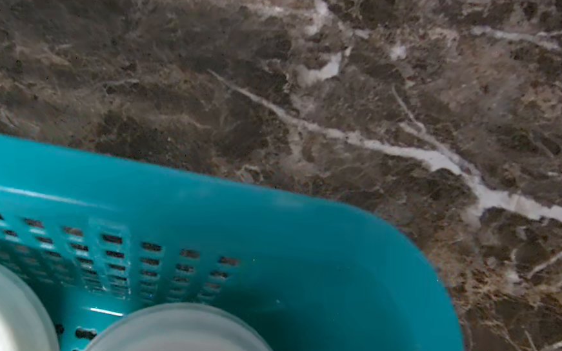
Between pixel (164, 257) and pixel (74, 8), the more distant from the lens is pixel (74, 8).
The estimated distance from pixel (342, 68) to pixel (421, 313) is 15 cm.
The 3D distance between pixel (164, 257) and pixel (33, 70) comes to 13 cm.
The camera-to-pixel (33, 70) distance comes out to 19 cm.
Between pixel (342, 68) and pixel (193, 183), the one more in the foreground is pixel (193, 183).
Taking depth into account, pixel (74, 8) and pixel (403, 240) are 19 cm apart.
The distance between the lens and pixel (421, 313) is 11 cm.
